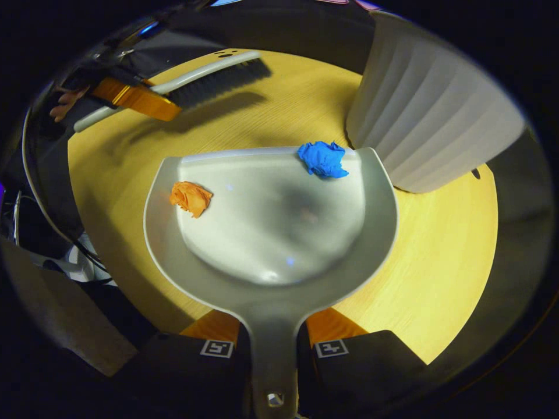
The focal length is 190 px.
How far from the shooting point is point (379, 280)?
170 mm

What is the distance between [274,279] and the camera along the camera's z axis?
143 mm

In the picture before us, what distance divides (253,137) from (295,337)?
0.827 feet

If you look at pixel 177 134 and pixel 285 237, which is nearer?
pixel 285 237

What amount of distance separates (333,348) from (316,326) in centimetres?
3.0

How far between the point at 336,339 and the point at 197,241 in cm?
14.0

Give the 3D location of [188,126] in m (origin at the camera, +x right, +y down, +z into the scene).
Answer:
(-0.143, -0.152, 0.244)

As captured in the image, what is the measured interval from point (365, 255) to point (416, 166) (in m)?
0.116

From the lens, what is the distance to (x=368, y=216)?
0.153m

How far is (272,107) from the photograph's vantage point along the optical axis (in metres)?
0.259

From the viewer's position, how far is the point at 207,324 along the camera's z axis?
86 mm

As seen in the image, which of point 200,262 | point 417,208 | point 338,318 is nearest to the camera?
point 338,318

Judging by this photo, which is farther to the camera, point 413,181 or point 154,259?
point 413,181

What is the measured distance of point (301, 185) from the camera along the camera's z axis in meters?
0.168

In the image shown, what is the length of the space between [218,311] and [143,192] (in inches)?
8.02

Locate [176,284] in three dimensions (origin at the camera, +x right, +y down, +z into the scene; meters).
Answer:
(-0.069, 0.058, 0.103)

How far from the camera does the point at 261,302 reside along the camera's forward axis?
0.115 m

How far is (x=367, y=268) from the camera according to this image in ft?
0.376

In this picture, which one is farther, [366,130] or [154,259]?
[366,130]

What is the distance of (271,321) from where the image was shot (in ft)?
0.311

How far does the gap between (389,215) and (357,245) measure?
0.132 feet

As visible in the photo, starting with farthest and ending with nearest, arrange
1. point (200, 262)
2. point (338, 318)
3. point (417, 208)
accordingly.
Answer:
point (417, 208) → point (200, 262) → point (338, 318)

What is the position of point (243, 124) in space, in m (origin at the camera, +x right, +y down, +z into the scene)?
(-0.051, -0.142, 0.244)
